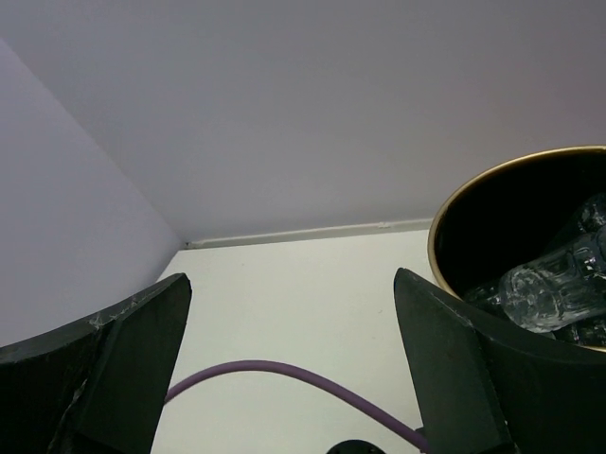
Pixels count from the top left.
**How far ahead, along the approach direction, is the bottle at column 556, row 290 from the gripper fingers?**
Roughly 8.2 cm ahead of the tips.

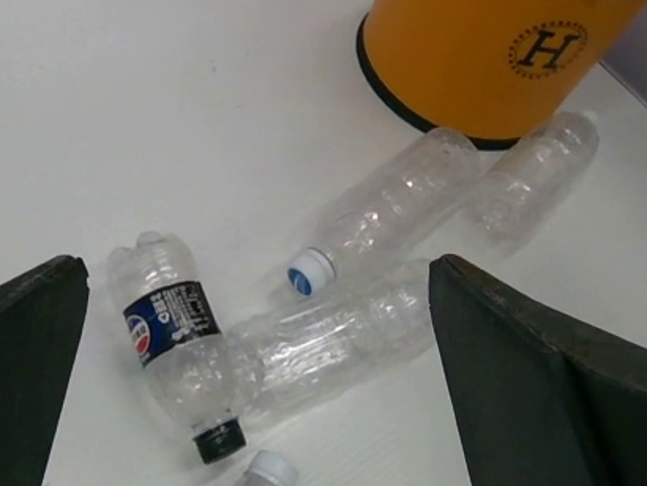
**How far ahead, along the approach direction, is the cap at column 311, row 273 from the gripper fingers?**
Roughly 16.2 cm ahead of the tips.

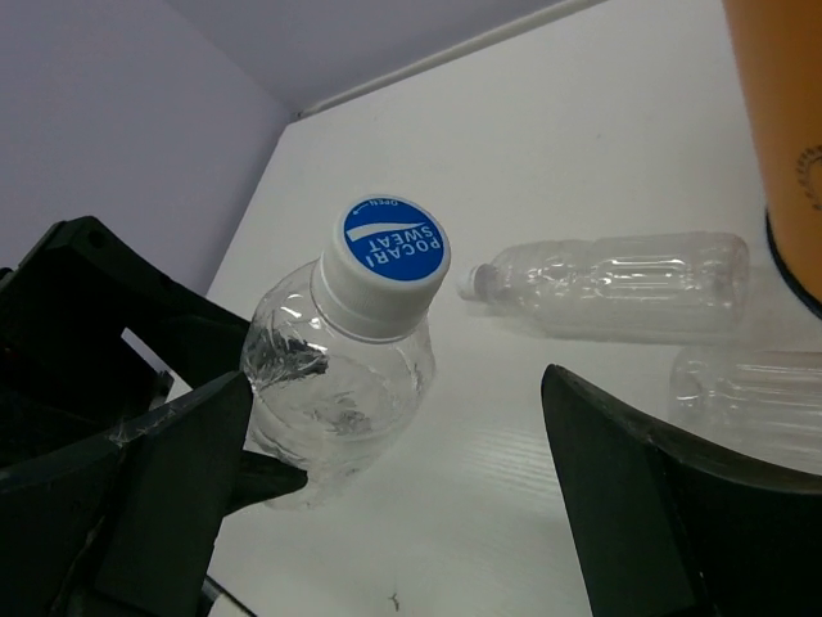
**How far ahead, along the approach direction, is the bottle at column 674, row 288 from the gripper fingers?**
Roughly 16.1 cm ahead of the tips.

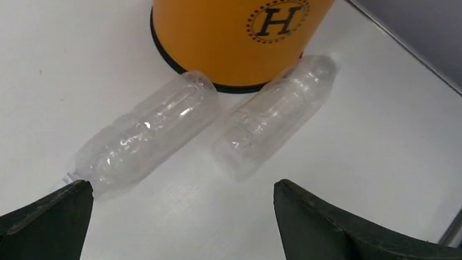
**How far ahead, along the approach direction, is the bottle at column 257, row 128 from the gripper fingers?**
Roughly 21.3 cm ahead of the tips.

